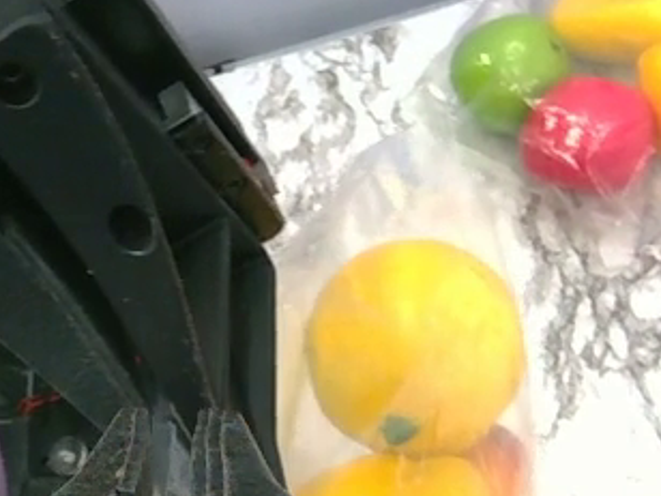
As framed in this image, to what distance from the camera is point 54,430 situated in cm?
61.6

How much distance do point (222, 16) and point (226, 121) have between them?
1.920 feet

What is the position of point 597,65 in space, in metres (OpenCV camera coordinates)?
(0.177, -0.121, 0.606)

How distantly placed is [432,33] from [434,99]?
0.07 meters

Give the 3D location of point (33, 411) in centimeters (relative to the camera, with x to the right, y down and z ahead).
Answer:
(-23.1, 12.6, 62.9)

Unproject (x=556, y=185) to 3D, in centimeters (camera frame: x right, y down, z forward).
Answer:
(14.4, -3.9, 57.1)

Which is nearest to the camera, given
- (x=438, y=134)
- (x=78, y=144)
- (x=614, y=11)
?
(x=78, y=144)

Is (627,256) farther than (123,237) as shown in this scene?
Yes

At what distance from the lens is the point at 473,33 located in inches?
24.29

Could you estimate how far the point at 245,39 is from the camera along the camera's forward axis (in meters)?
0.78

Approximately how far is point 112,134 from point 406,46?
0.60 meters

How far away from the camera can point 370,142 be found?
678 mm

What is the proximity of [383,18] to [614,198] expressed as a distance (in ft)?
0.92

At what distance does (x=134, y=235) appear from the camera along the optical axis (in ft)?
0.51

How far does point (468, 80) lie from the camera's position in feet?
1.98

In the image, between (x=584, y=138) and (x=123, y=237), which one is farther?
(x=584, y=138)

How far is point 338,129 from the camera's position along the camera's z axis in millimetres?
693

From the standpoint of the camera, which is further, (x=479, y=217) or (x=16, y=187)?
(x=479, y=217)

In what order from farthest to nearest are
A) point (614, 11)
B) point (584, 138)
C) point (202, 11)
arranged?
1. point (202, 11)
2. point (614, 11)
3. point (584, 138)

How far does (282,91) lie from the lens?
0.73 m

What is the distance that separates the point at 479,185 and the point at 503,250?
2.21 inches

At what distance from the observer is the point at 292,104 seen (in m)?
0.72
